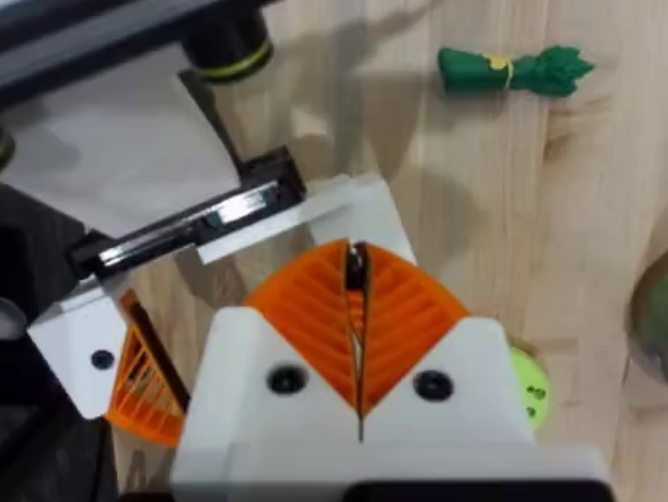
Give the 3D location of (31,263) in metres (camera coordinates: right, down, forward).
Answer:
(-0.752, 0.031, 1.342)

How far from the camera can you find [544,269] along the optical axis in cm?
42.3

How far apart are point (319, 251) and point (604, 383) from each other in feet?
1.233

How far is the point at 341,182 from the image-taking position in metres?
0.244

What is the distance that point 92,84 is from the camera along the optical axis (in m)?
0.132

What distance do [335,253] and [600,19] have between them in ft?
1.026

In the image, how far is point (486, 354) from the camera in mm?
148

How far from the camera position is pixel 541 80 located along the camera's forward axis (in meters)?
0.365

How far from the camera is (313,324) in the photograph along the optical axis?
16.3 cm

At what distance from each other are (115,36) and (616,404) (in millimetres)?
486

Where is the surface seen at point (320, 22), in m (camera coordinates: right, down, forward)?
(-0.009, -0.164, 0.379)

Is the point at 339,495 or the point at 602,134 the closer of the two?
the point at 339,495

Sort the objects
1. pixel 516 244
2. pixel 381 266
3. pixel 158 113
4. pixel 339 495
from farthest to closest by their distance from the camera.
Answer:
1. pixel 516 244
2. pixel 381 266
3. pixel 158 113
4. pixel 339 495

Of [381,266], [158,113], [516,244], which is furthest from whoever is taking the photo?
[516,244]

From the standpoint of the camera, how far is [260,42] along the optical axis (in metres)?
0.119

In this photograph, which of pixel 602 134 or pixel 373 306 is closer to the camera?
pixel 373 306

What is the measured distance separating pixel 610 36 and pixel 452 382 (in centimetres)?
34.2

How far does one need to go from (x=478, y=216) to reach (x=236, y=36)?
329 mm

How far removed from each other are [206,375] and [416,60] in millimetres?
311

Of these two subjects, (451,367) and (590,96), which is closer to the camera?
(451,367)

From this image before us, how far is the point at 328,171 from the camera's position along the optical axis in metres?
0.410

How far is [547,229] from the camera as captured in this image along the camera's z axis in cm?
41.4

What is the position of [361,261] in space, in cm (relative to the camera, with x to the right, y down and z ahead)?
(1.0, 0.4, 18.3)
